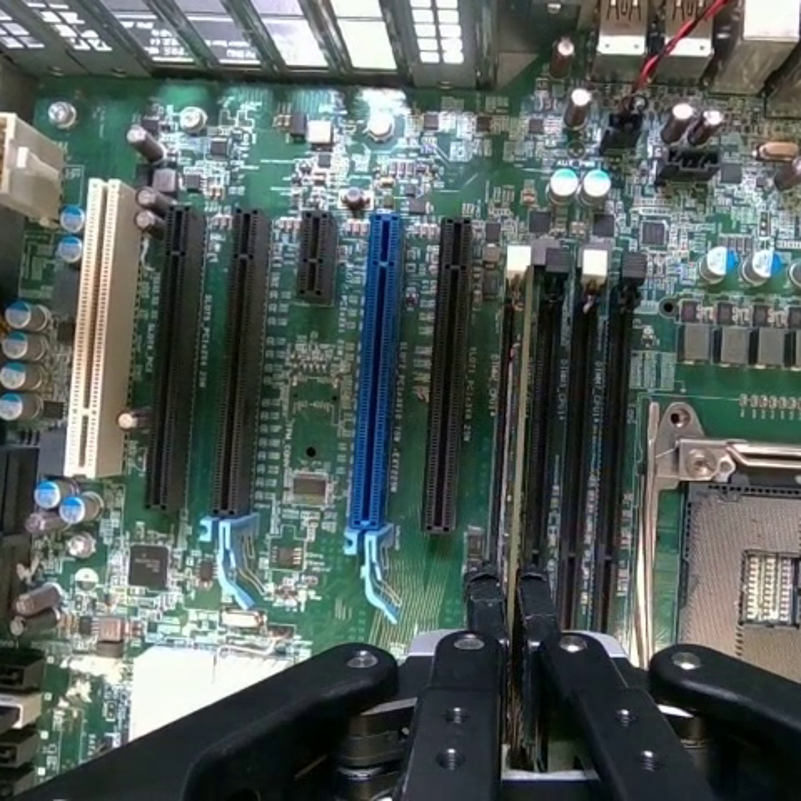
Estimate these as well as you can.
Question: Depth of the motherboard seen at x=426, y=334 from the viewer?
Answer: 19.5 cm from the camera.

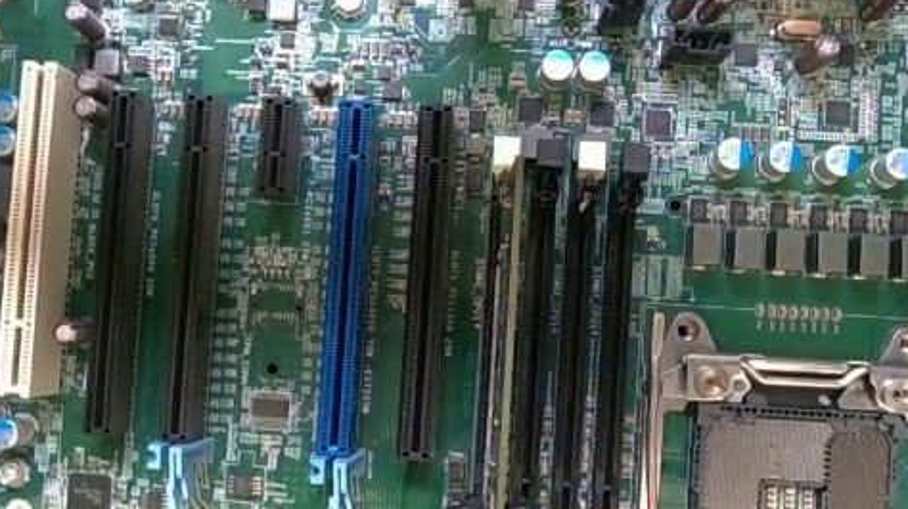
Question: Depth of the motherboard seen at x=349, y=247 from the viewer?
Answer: 19.1 cm from the camera.

